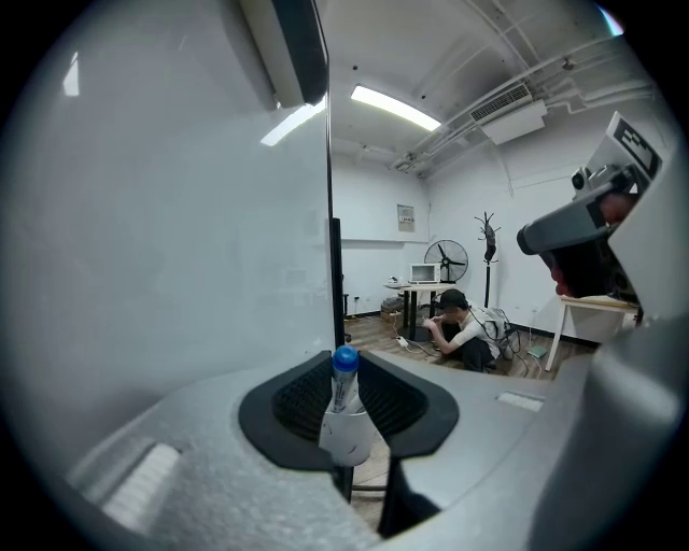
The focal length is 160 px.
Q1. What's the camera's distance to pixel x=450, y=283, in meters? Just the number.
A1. 2.41

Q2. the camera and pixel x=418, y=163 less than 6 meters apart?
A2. Yes

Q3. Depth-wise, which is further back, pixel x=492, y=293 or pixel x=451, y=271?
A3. pixel x=451, y=271

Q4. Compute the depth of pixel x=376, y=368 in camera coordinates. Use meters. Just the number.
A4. 0.08

